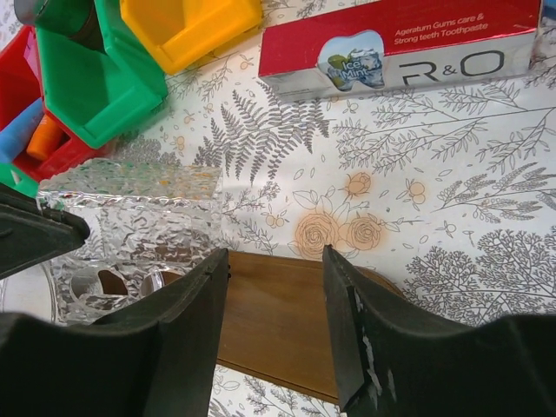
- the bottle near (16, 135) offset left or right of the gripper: left: 13 inches
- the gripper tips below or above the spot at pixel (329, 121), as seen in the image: below
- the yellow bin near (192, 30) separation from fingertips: 11 inches
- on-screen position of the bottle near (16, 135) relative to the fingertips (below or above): above
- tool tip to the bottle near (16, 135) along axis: 10 inches
